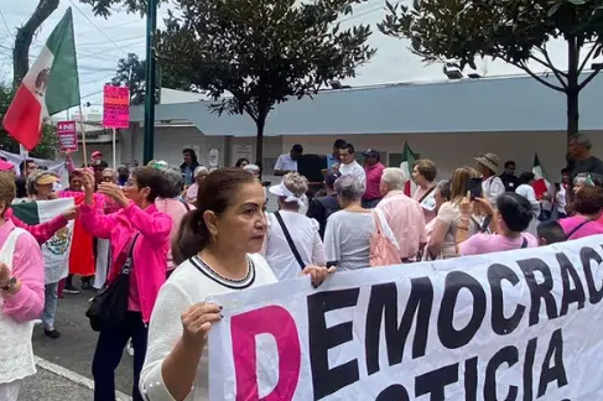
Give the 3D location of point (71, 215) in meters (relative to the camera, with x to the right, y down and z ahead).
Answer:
(-1.37, 0.09, 4.07)

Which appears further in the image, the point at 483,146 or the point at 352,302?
the point at 483,146

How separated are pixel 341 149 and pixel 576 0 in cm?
475

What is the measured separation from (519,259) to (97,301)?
2.36 m

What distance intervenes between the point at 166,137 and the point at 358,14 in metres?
9.66

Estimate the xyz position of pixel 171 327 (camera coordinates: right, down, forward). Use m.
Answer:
(-0.37, 0.36, 1.97)

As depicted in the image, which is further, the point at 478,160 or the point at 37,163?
the point at 37,163

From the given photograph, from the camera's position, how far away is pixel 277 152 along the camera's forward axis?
21510mm

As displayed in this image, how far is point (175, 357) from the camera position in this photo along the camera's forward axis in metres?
1.81

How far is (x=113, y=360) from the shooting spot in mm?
4158

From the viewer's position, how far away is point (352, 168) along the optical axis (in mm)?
10793

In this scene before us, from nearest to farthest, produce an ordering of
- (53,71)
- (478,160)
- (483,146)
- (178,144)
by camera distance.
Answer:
(53,71)
(478,160)
(483,146)
(178,144)

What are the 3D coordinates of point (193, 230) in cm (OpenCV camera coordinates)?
(-35, 10, 223)

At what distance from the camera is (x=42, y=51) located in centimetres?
552

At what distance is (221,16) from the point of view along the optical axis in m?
13.5

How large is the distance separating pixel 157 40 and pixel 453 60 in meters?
7.30

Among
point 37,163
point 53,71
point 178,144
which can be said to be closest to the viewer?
point 53,71

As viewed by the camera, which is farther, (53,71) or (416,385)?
(53,71)

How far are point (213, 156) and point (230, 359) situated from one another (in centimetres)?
2137

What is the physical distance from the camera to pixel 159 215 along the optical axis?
396 centimetres

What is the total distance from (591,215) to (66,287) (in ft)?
23.2

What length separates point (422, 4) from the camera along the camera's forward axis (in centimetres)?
940

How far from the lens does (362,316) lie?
7.59 ft
